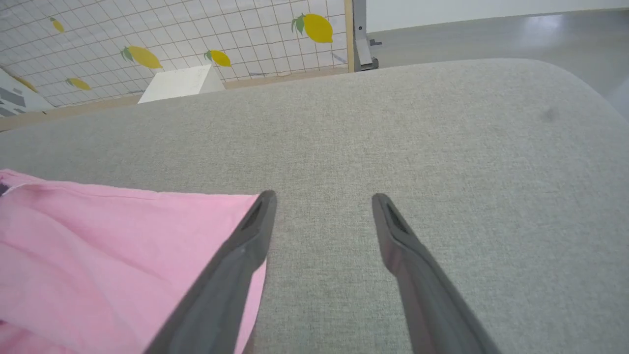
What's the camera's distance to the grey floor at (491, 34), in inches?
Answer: I'd say 33.1 in.
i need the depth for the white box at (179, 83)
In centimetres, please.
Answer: 77.0 cm from the camera.
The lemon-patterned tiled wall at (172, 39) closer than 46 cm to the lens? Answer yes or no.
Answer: no
